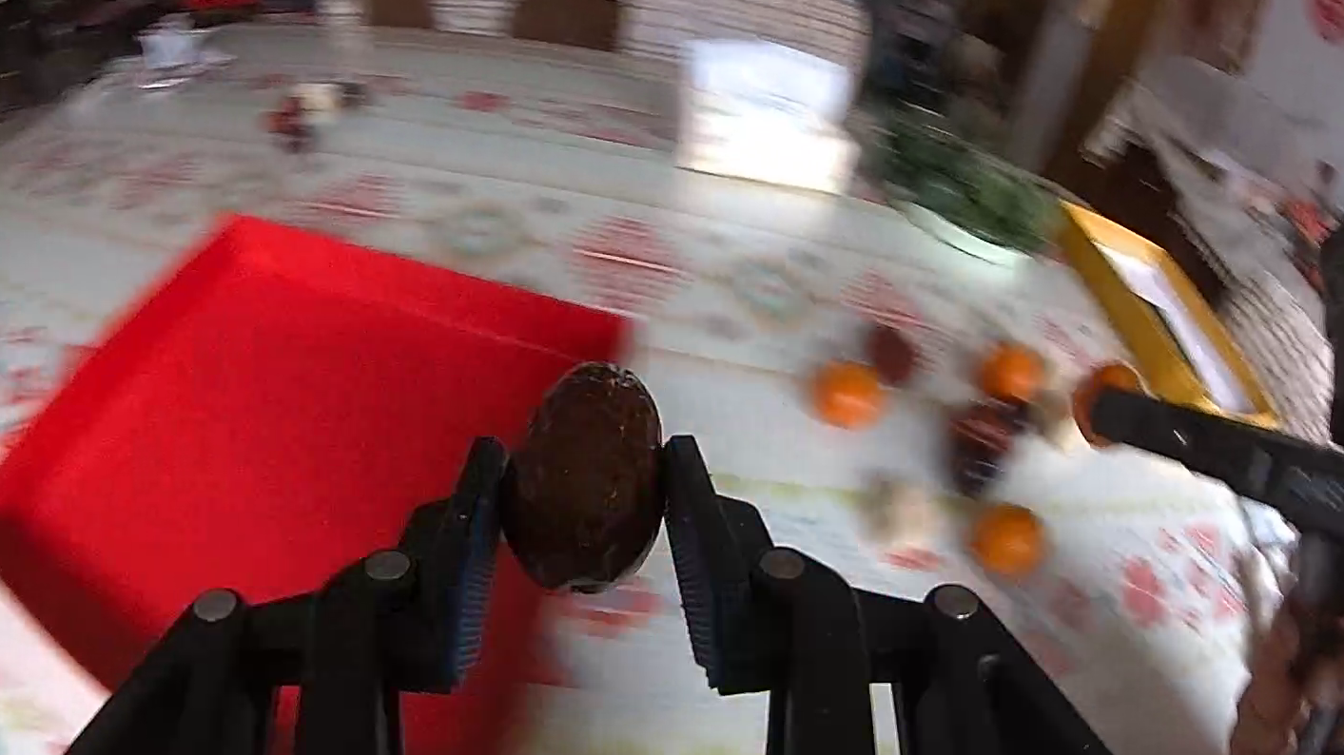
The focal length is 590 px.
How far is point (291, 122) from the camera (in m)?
0.419
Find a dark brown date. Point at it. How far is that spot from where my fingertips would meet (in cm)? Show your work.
Where the fingertips would meet: at (584, 453), depth ≈ 13.1 cm
Dark brown date: at (585, 487), depth ≈ 9.9 cm
Ahead = object depth - fingertip depth = 9.9 - 13.1 = -3.2 cm
Right of the fingertips ≈ 0.0 cm
Down from the fingertips ≈ -0.2 cm
Total distance = sqrt(ahead^2 + right^2 + down^2) = sqrt((-3.2)^2 + 0.0^2 + (-0.2)^2) = 3.2 cm
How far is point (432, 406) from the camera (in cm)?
24.4
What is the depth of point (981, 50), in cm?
278.3
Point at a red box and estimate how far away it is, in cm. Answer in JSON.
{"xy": [283, 381], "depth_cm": 24.0}
